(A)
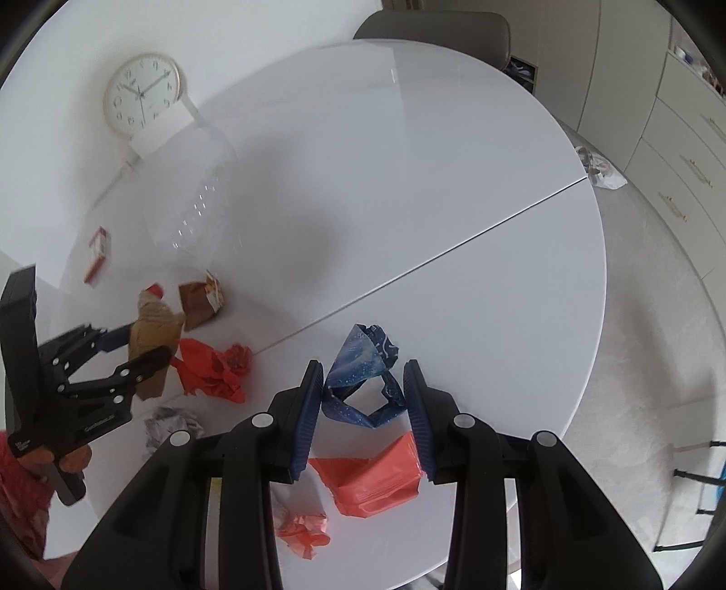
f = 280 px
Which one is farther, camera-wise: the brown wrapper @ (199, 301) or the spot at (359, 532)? The brown wrapper @ (199, 301)
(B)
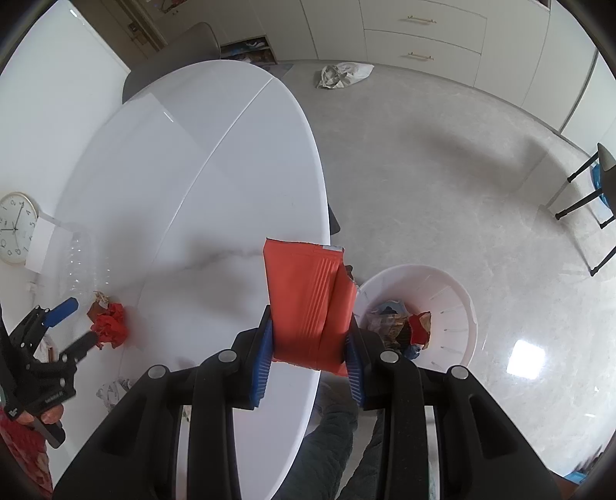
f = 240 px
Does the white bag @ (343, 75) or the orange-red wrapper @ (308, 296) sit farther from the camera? The white bag
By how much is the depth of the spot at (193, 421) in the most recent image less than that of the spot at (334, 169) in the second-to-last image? 254 millimeters
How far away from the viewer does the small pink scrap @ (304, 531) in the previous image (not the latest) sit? ~144 millimeters
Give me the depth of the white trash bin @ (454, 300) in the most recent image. ~378 millimeters
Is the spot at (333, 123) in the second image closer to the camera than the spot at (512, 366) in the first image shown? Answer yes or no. No
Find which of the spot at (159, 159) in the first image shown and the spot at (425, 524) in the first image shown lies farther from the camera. The spot at (159, 159) in the first image shown
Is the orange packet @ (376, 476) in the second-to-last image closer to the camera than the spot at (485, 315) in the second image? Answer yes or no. Yes
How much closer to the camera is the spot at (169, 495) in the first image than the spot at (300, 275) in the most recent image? 59 millimeters
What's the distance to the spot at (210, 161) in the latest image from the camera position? ~268 millimeters
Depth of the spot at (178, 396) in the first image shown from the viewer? ~229 millimeters
